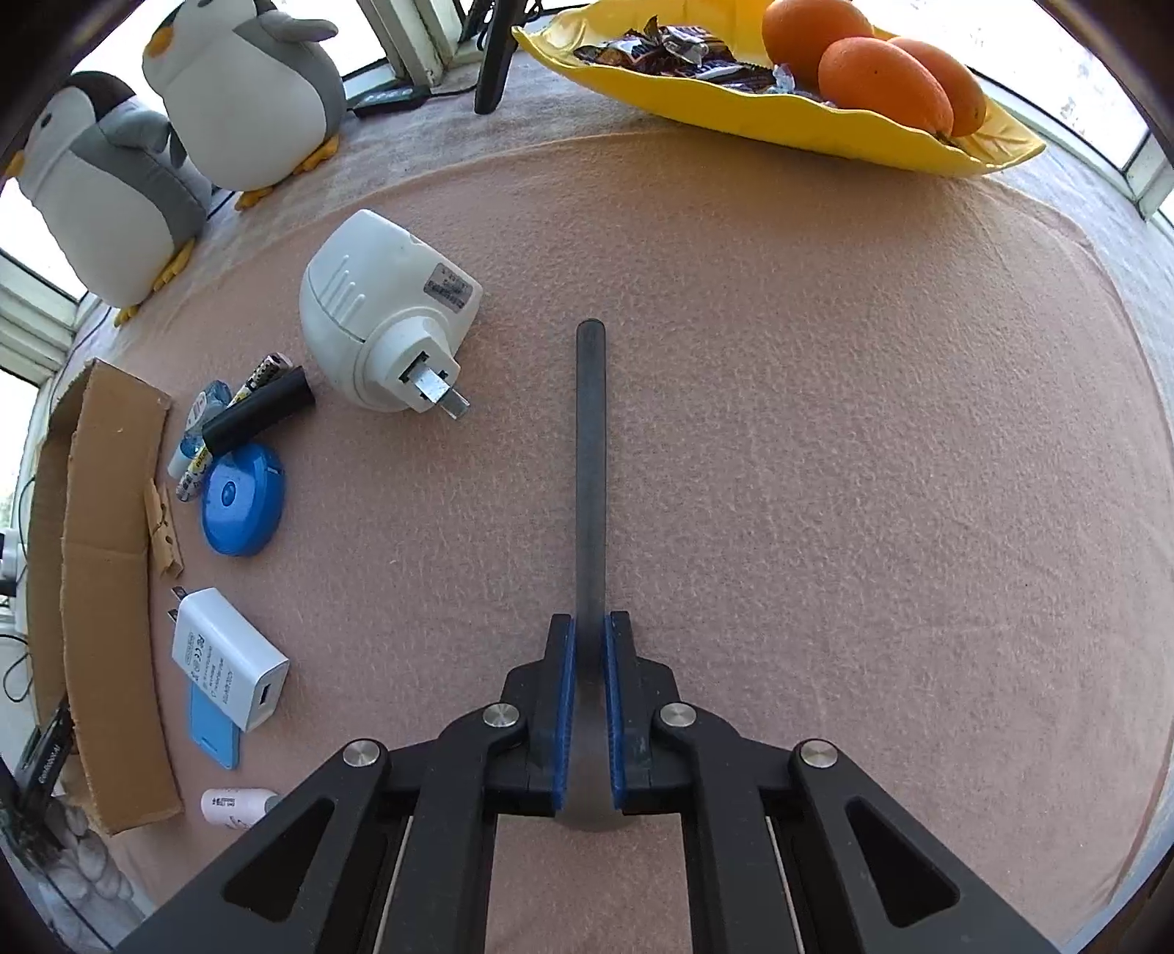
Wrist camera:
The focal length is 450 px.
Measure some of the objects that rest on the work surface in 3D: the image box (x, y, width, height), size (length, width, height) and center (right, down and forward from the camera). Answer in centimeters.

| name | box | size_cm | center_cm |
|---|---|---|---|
| white plug-in device | [299, 210, 184, 208] | [5.9, 4.7, 5.4] | [-5.7, -4.5, 12.7] |

